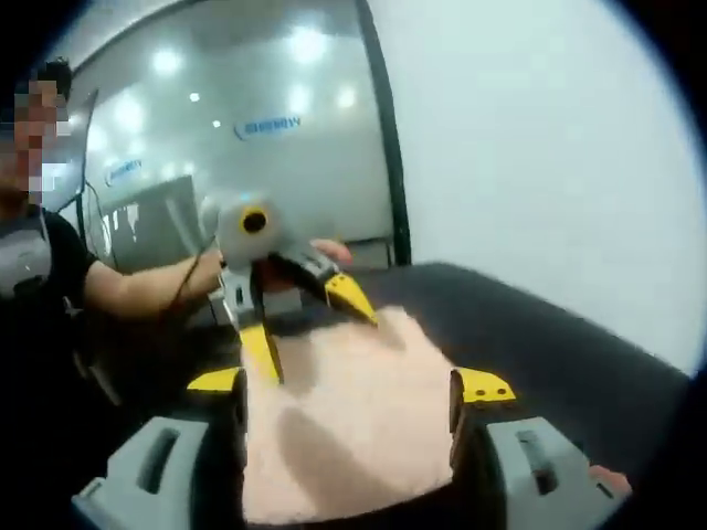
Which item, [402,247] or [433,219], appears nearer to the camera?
[433,219]

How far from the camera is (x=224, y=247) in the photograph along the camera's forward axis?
0.619ft

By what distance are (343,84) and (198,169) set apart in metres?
0.609

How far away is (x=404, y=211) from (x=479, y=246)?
0.365 m

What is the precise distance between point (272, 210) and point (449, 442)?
252 millimetres

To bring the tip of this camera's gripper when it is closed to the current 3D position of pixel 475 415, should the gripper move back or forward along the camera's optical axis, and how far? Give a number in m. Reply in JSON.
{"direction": "back", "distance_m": 0.066}

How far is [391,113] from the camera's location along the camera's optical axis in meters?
0.705

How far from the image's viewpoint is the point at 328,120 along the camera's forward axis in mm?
699

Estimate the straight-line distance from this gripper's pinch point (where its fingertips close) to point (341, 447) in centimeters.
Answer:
9.7

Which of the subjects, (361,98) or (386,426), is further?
(361,98)

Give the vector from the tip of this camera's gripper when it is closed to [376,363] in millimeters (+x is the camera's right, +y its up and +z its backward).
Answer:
(15, -61, -127)

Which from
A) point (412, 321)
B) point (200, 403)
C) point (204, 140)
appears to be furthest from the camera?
point (204, 140)

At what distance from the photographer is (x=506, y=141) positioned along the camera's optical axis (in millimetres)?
346

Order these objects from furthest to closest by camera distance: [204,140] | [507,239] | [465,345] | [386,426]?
[204,140] > [507,239] > [465,345] > [386,426]

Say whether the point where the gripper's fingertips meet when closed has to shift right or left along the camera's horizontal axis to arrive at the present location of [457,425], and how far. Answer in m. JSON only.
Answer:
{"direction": "right", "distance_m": 0.032}

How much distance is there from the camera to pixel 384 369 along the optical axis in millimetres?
242

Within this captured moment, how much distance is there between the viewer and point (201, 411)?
0.198 ft

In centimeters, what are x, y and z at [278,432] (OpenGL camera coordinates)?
(-6.7, -15.1, -16.2)

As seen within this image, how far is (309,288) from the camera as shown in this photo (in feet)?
0.710

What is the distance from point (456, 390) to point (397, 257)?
0.796m

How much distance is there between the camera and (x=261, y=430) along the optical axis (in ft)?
0.533

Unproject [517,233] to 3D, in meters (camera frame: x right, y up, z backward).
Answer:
(0.336, 0.064, -0.389)

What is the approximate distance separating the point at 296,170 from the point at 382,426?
0.753 meters

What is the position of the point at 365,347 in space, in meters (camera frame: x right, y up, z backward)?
(0.015, -0.108, -0.291)

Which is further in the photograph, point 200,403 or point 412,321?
point 412,321

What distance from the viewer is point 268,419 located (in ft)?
0.580

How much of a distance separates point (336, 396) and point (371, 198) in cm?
70.3
